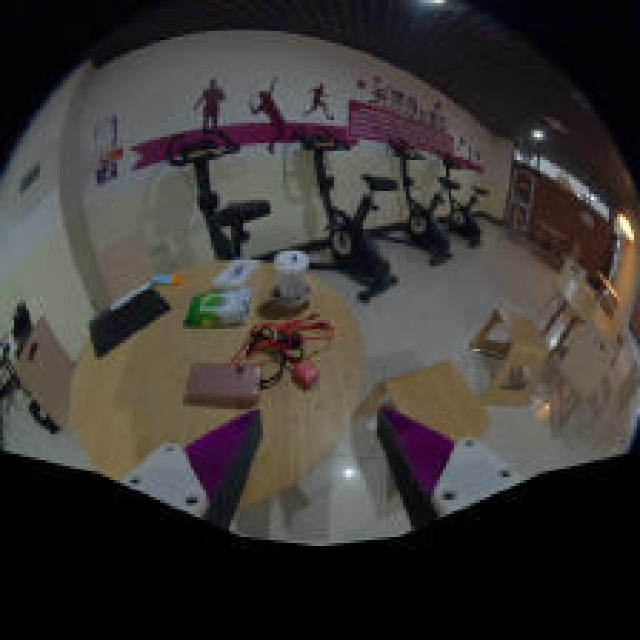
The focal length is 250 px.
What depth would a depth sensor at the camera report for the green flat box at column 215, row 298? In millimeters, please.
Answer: 690
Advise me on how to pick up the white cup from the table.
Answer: Grip its sides gently, keeping it upright.
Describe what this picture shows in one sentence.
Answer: A gripper with purple ridged fingers is in front of a round wooden table holding various small items, in a room with exercise bikes along a decorated wall.
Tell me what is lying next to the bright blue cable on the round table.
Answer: The cable on the table is not blue but red and black, and a pinkish case and a red plug lie next to it.
